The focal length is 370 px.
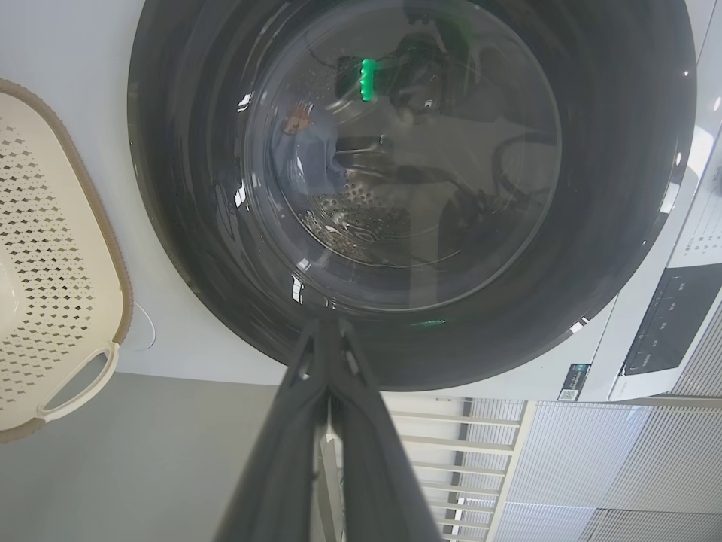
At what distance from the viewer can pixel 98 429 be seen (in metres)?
0.524

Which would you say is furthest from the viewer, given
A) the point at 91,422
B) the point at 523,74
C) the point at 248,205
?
the point at 91,422

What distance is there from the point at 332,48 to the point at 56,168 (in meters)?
0.304

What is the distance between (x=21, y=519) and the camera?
40.3 centimetres

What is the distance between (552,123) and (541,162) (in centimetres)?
3.2

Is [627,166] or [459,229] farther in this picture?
[459,229]

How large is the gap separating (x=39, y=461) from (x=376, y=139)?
0.561 metres

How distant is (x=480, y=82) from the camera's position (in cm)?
30.8

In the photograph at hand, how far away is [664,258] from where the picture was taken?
0.353 m

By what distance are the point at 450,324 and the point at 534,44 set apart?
25.4cm

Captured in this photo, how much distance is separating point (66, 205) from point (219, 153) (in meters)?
0.199

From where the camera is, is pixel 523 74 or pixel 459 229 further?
pixel 459 229

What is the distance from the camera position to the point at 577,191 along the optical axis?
0.315 meters

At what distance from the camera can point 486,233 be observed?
0.357 meters

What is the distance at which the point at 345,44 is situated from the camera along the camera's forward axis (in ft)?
1.026

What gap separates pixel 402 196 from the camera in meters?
0.371

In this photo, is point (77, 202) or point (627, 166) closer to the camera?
point (627, 166)

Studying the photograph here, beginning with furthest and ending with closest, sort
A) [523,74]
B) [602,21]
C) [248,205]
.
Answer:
[248,205] → [523,74] → [602,21]

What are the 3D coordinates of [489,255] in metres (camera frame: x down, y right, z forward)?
(-0.014, 0.124, 0.364)

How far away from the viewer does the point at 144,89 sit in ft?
0.953

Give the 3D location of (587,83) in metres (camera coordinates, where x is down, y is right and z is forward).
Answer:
(-0.137, 0.165, 0.271)

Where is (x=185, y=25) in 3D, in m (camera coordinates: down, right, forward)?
(-0.188, -0.134, 0.266)

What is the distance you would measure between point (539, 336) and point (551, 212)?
120mm
